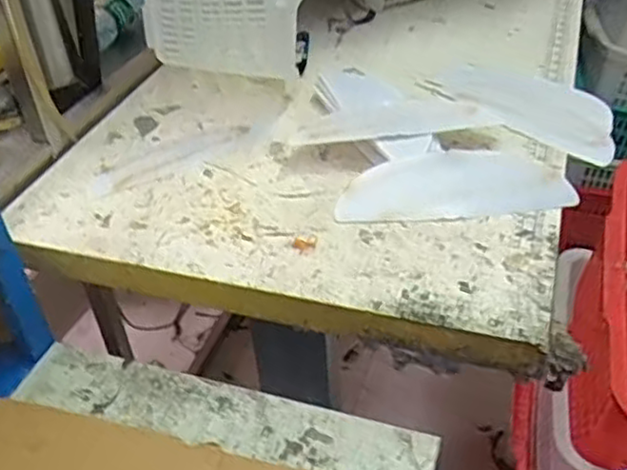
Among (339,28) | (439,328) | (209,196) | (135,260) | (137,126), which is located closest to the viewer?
(439,328)

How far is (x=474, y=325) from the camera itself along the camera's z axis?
0.55 m

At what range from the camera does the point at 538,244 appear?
619 millimetres

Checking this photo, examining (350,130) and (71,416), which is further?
(350,130)

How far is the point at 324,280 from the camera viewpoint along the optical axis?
1.957ft

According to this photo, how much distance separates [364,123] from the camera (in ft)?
2.43

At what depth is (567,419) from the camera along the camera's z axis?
83.4 centimetres

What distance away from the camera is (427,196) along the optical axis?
674 mm

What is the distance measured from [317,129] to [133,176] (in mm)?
204

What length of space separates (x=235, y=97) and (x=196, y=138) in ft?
0.32

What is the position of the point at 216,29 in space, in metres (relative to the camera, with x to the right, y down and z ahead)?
(-0.112, -0.238, 0.799)

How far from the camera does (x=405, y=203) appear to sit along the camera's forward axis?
67.2cm

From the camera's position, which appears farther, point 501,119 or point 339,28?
point 339,28

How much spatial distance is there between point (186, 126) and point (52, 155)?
6.23 inches

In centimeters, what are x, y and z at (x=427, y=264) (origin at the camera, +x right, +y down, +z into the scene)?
(9.7, 2.6, 60.8)

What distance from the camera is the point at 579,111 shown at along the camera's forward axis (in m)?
0.79

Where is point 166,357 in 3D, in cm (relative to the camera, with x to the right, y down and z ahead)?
(-33.3, 27.8, 157.0)

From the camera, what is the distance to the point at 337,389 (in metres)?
1.37

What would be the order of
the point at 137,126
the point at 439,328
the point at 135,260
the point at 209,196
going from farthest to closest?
1. the point at 137,126
2. the point at 209,196
3. the point at 135,260
4. the point at 439,328

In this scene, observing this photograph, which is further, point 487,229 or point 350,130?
point 350,130

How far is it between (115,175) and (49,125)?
0.11 meters

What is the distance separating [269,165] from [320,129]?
0.07m

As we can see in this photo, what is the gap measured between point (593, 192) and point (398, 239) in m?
0.98
